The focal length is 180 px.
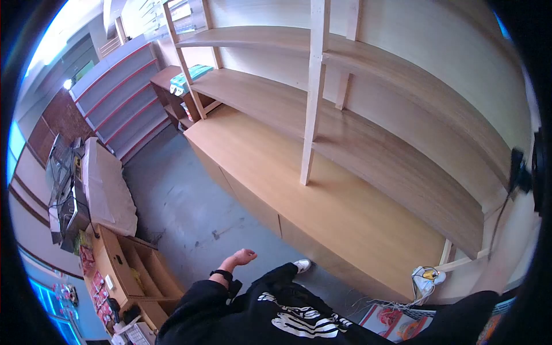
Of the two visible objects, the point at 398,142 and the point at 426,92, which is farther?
the point at 398,142

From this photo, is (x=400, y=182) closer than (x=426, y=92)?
No

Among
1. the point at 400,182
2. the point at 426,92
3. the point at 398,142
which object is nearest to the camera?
the point at 426,92

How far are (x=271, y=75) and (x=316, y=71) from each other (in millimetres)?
615

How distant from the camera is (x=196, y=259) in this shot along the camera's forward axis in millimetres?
1447

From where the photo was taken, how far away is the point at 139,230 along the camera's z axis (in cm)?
141.2

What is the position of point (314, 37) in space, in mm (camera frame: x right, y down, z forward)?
(94, -330, 333)

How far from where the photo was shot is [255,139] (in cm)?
113.6

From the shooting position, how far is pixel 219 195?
196.1cm

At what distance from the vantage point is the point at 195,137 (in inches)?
49.13

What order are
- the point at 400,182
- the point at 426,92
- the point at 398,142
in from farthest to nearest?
1. the point at 398,142
2. the point at 400,182
3. the point at 426,92

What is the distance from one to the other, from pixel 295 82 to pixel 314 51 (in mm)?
525

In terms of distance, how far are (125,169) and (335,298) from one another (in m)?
3.529

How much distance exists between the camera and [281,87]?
0.952 meters

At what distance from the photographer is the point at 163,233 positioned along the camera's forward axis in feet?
5.189

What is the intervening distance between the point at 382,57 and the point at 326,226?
0.738 meters

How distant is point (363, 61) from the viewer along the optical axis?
13.24 inches

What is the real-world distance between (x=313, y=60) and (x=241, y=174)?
75.2 centimetres

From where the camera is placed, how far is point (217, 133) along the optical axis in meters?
1.232

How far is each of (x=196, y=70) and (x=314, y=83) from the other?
1.248 m

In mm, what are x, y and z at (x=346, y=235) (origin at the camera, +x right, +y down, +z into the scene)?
(338, 303, 765)

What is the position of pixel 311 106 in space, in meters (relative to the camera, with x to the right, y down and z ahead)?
(0.107, -0.204, 0.515)
